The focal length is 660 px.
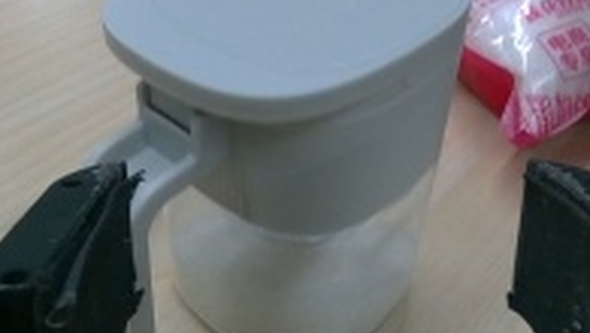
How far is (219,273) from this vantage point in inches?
7.56

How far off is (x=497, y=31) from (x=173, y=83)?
0.662ft

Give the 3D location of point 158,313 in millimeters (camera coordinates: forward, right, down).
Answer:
(228, -47, 51)

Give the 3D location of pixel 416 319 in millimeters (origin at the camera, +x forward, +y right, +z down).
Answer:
(229, 42, 53)

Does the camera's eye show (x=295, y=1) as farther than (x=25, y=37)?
No

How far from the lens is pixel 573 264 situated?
87 mm

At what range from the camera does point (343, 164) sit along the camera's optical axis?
152 mm

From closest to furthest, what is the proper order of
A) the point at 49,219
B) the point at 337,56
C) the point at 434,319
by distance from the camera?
the point at 49,219 < the point at 337,56 < the point at 434,319

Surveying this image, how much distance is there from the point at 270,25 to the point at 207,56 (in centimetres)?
1.9

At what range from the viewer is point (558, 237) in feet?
0.295

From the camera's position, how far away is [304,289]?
183 mm

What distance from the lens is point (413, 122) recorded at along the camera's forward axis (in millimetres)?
160

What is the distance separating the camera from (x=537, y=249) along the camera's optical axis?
0.314 ft

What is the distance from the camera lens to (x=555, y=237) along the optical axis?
0.299 feet

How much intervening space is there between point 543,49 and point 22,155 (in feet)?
0.764

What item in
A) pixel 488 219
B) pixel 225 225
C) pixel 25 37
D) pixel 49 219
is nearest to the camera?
pixel 49 219

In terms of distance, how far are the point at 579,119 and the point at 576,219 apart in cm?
25.4

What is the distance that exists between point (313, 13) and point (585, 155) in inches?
7.62

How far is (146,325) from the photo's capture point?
16.8 cm

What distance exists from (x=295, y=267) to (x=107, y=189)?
0.094 m

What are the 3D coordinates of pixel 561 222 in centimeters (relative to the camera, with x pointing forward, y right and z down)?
(8.9, 3.6, 0.7)

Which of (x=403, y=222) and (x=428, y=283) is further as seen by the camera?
(x=428, y=283)

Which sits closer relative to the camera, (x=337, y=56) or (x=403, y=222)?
(x=337, y=56)
